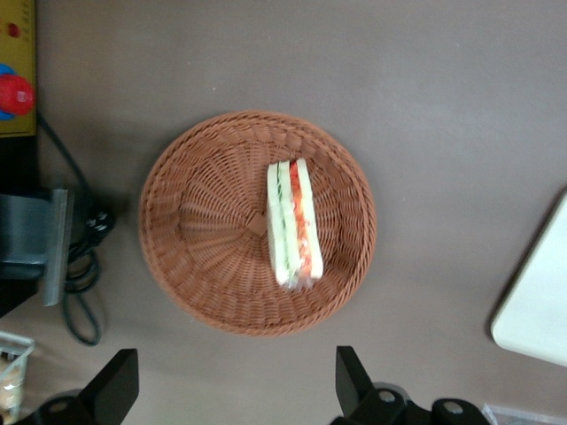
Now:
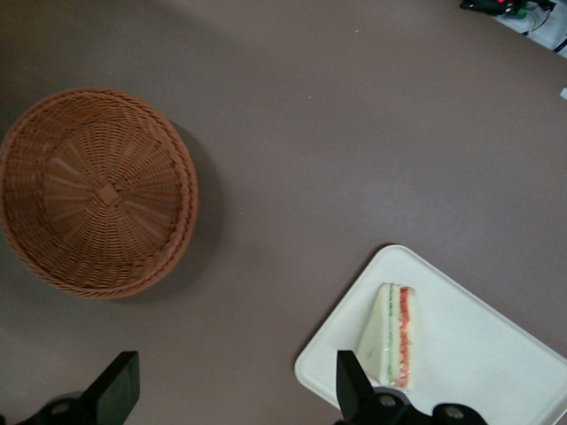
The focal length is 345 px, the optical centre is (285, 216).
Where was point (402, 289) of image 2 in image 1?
out of view
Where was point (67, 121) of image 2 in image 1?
[192, 161]
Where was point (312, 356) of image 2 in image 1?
[505, 318]
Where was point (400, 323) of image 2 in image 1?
out of view
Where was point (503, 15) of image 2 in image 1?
out of view
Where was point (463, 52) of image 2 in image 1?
out of view
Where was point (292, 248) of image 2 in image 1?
[466, 220]
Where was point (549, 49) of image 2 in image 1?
out of view
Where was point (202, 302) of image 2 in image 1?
[380, 300]
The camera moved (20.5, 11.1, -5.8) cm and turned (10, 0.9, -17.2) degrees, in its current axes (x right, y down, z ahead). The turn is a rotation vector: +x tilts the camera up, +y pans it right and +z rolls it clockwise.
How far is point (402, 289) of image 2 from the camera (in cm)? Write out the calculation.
Match in image 1: out of view, so can't triangulate
Estimated depth ≈ 50.7 cm
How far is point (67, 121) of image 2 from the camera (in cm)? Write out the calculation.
Match in image 1: (192, 161)
Lens distortion: small
Without the rotation = (192, 161) rotated by (-10, -0.9, 17.2) degrees = (199, 195)
Parallax in x = 199 − 67 = 132 px
Pixels from centre = 199 − 285 = -86 px
Depth = (focal length × move right − pixels from centre × move ahead) / parallax = (345 × 20.5 − (-86) × (-5.8)) / 132 = (7072.5 − 498.8) / 132 = 6573.7 / 132 = 49.8 cm
